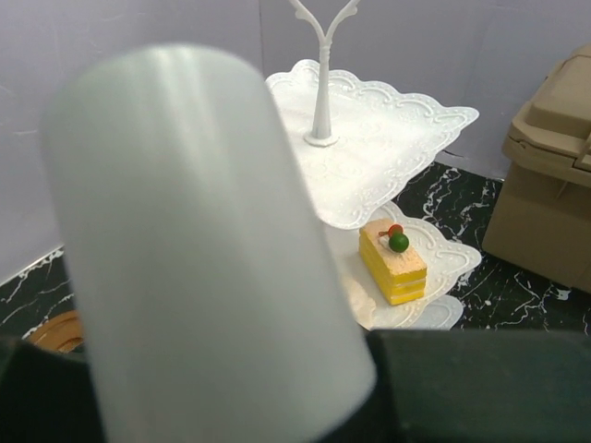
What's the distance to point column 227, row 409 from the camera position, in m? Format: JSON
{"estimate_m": 0.063}
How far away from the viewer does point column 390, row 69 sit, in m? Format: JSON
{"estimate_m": 0.705}
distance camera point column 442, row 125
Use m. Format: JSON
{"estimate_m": 0.267}
